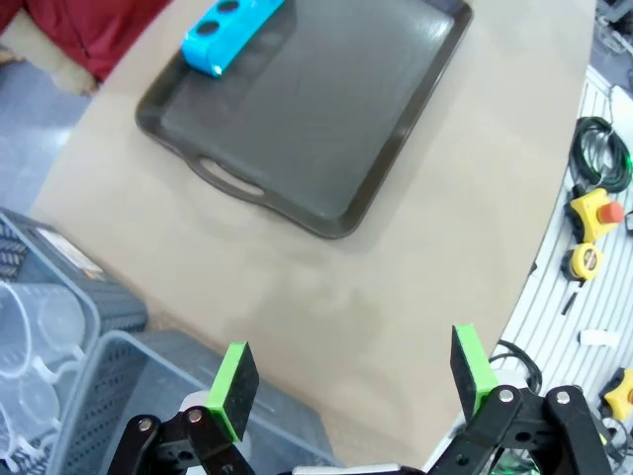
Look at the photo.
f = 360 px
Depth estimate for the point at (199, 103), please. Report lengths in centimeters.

Roughly 38.8 centimeters.

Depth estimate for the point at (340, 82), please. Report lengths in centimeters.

Roughly 39.6 centimeters.

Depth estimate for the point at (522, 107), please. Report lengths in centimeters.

Roughly 41.3 centimeters.

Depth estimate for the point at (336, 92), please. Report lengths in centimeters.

Roughly 39.5 centimeters.

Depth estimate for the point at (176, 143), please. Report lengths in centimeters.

Roughly 37.2 centimeters.

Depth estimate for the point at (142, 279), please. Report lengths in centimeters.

Roughly 37.2 centimeters.

